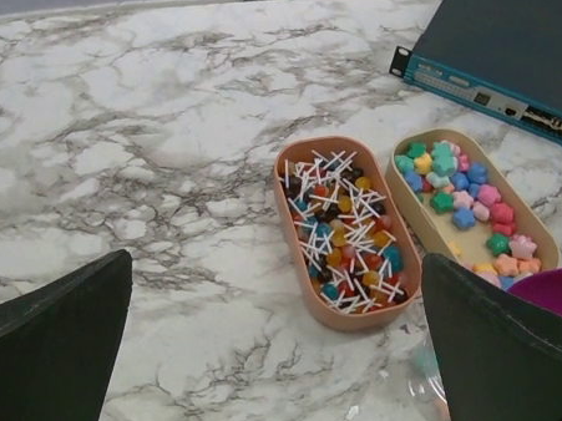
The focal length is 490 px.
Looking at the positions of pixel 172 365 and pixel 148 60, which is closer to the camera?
pixel 172 365

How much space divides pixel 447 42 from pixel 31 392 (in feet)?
1.989

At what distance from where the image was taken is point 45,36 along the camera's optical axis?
24.22 inches

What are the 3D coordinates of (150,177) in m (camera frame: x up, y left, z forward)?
(0.034, 0.134, 0.506)

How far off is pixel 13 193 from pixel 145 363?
22.3cm

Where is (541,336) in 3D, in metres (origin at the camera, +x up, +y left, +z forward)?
(-0.022, -0.045, 0.082)

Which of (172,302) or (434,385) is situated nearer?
(434,385)

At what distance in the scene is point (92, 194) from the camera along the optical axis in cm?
49.0

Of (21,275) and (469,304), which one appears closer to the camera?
(469,304)

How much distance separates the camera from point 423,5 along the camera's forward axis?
70.6 centimetres

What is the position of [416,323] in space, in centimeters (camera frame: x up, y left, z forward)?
(-10.1, -12.2, 43.6)

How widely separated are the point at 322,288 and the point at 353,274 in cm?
3.0

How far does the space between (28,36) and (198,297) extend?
1.378 feet

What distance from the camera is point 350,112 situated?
57.4 cm

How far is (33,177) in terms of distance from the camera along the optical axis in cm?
49.7

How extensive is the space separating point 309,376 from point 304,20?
477 mm

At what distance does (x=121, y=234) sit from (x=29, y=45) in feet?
1.013

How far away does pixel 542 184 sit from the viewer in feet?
1.746

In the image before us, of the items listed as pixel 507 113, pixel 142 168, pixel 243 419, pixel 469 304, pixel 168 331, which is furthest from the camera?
pixel 507 113

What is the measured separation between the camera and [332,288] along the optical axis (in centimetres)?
43.3

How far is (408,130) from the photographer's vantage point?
0.564 meters

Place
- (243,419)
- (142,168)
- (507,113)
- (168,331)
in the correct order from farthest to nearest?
1. (507,113)
2. (142,168)
3. (168,331)
4. (243,419)

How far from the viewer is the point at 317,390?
0.399 meters
